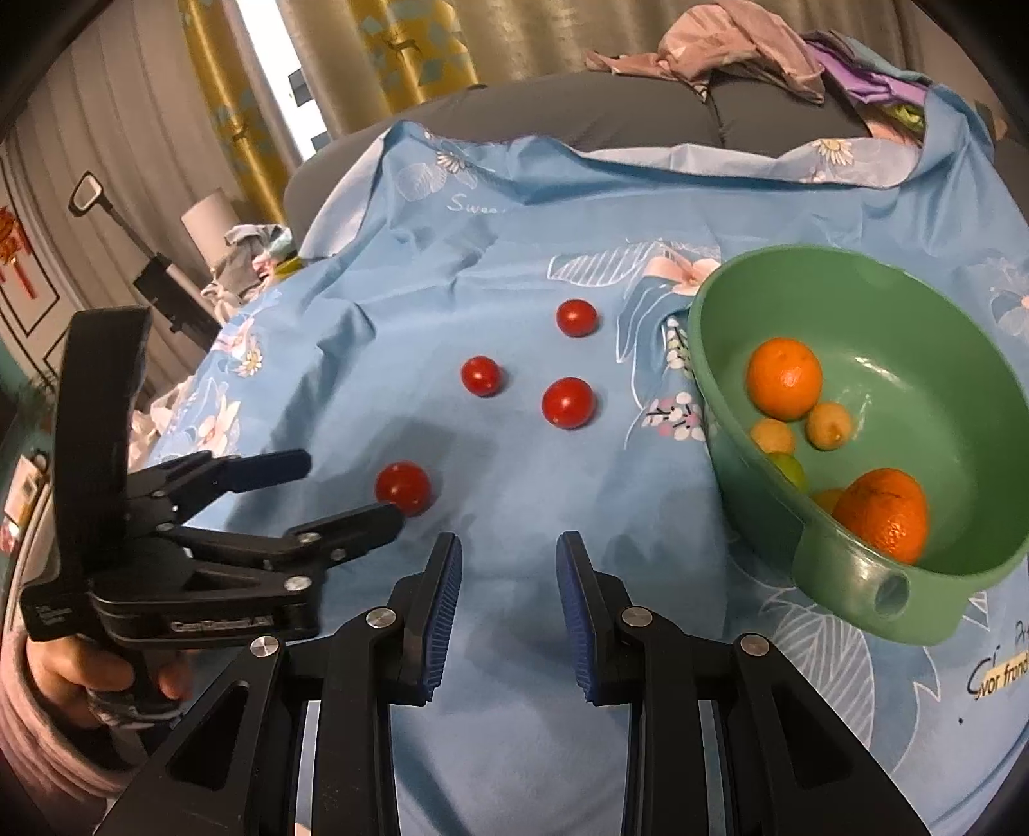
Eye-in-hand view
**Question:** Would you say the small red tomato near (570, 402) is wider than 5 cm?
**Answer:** No.

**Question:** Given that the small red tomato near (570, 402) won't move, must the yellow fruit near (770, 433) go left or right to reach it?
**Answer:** Left.

